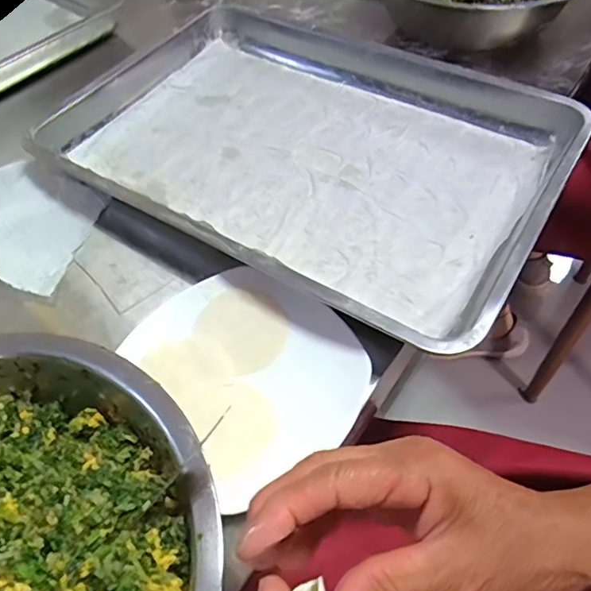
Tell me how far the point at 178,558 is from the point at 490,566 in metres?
0.158

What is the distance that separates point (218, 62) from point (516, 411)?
0.835 m

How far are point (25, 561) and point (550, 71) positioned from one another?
739 millimetres

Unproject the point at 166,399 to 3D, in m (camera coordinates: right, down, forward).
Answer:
(-0.077, 0.062, 0.303)

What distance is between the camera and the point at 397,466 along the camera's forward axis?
213mm

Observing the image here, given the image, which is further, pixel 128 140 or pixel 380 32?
pixel 380 32

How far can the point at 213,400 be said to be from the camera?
0.376 m

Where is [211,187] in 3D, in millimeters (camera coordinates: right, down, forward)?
(-87, -112, 531)

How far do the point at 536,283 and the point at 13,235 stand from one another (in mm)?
1015

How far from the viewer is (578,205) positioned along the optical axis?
0.638 m

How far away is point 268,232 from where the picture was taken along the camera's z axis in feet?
1.604

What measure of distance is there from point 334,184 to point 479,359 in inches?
26.46

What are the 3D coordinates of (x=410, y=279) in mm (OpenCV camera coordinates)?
(100, -14, 446)

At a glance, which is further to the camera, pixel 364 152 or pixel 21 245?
pixel 364 152

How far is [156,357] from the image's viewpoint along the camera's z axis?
400 millimetres

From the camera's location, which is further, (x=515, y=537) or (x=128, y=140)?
(x=128, y=140)

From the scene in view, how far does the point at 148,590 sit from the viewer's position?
0.261 m

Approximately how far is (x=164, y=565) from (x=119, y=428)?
0.097 m

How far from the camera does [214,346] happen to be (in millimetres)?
403

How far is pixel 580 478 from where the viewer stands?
37.6cm

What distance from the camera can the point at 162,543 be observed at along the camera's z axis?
275mm

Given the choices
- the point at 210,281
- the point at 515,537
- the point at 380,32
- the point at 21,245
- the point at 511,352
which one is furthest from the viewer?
the point at 511,352

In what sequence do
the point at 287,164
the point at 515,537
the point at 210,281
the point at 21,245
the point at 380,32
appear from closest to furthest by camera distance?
the point at 515,537, the point at 210,281, the point at 21,245, the point at 287,164, the point at 380,32
